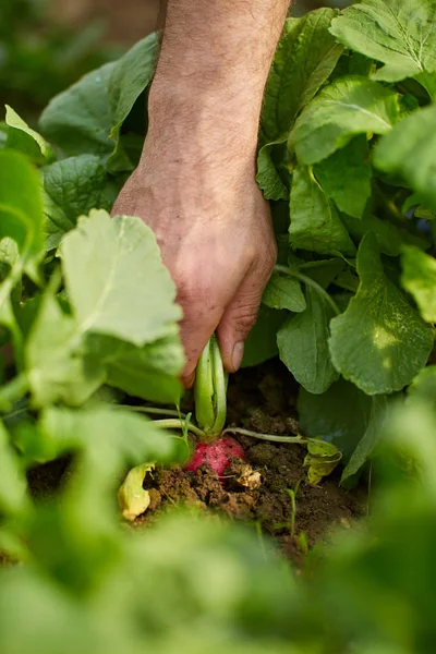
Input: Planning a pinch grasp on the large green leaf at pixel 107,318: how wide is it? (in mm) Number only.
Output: 67
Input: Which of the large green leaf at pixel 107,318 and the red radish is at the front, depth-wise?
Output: large green leaf
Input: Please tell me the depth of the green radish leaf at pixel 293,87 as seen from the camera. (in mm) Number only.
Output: 737
